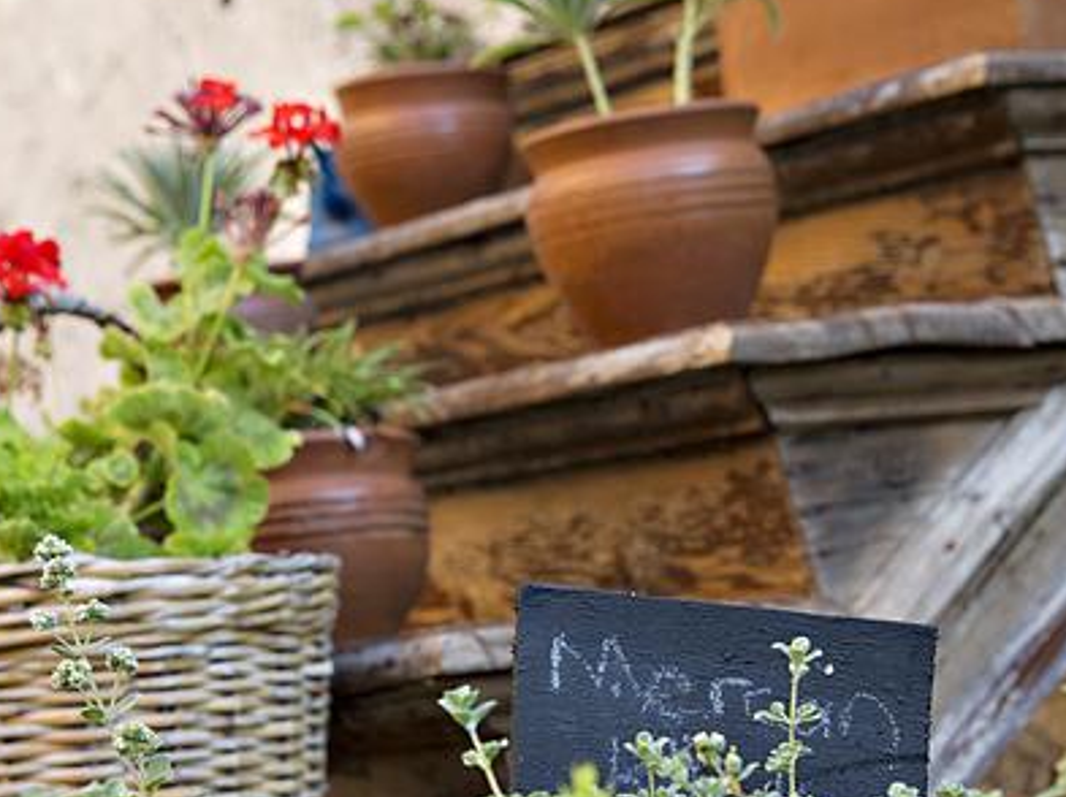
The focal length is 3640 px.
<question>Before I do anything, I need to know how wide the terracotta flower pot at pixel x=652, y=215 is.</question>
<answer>19.9 centimetres</answer>
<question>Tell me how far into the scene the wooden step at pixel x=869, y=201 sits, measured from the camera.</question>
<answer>306.8 centimetres</answer>
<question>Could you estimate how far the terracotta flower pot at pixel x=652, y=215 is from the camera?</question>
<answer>286.5 centimetres</answer>
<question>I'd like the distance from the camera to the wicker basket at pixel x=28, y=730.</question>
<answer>267.0 centimetres</answer>
